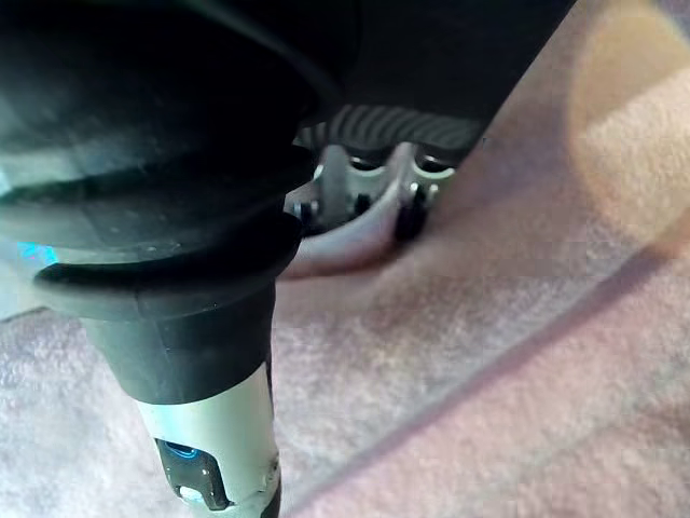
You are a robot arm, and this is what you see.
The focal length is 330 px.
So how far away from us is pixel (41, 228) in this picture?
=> approximately 0.045 m
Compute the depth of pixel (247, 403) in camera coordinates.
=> approximately 0.079 m
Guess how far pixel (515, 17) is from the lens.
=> approximately 0.052 m
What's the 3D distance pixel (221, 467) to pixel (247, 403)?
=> approximately 0.021 m
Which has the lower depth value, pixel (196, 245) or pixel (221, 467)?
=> pixel (196, 245)
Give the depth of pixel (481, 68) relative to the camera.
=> approximately 0.064 m
